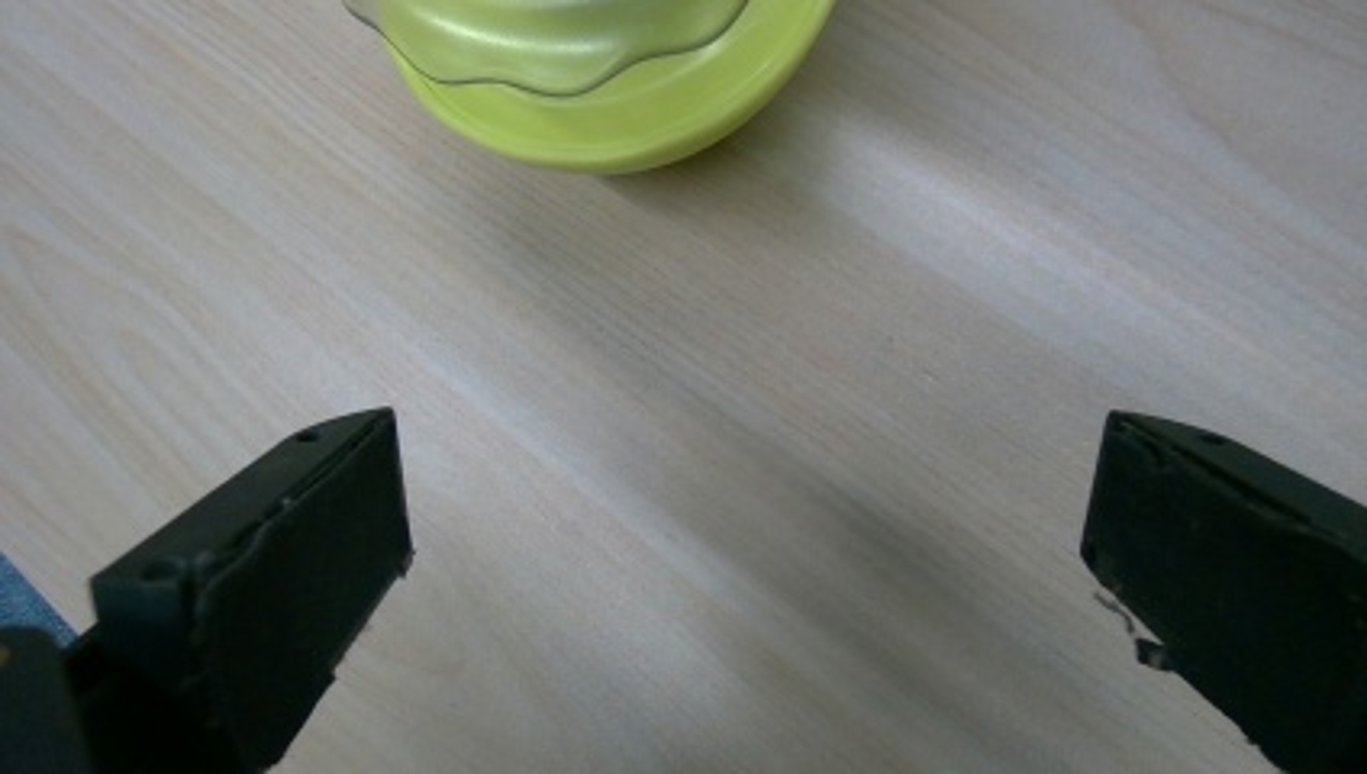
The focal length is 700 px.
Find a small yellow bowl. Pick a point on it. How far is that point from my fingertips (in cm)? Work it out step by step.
Where the fingertips would meet: at (737, 427), depth: about 11.2 cm
Small yellow bowl: at (681, 98), depth: about 11.2 cm
Forward = object depth - fingertip depth = 11.2 - 11.2 = 0.0 cm
Right of the fingertips: about -0.9 cm
Down from the fingertips: about -5.3 cm
Total distance = sqrt(forward^2 + right^2 + down^2) = sqrt(0.0^2 + (-0.9)^2 + (-5.3)^2) = 5.4 cm
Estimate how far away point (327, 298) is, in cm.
17.0
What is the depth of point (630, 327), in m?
0.15
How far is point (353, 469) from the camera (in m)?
0.08
